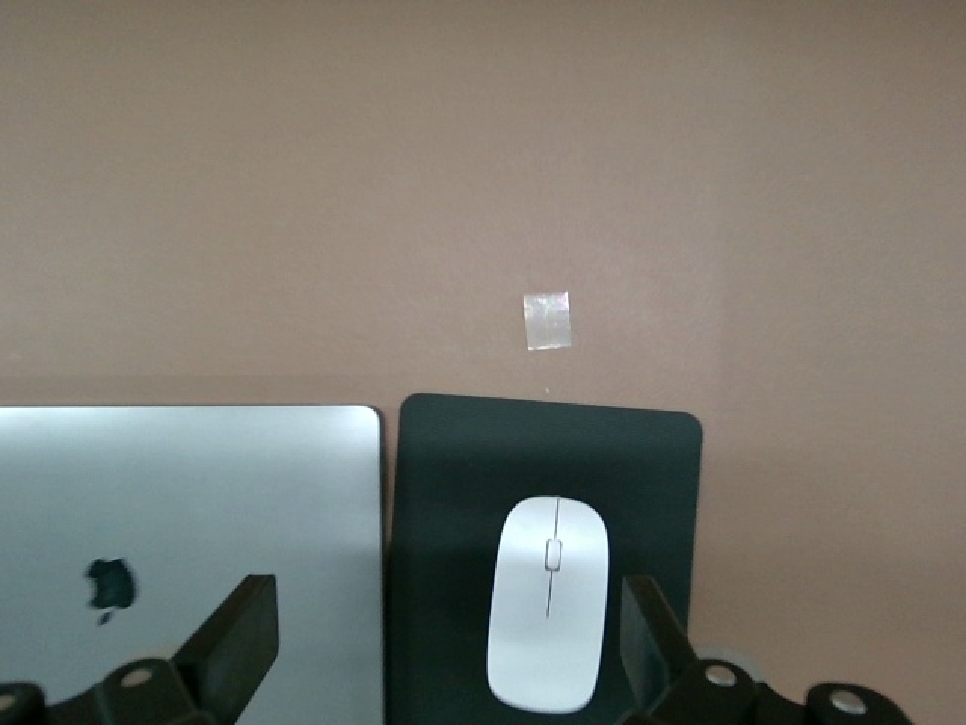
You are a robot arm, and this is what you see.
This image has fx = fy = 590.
Left or right of the claw is the mouse? Answer: right
Should the hand be moved left or right to match up with the silver laptop? Answer: left
How far do you have to raise or lower the gripper, in its own frame, to point straight at the mouse in mm? Answer: 74 mm down
Along the approach direction, how far is the silver laptop past the fingertips in mm? Answer: 155 mm
How deep is the mouse relative to the fingertips, in the gripper's pointing direction in mm? Answer: 137 mm
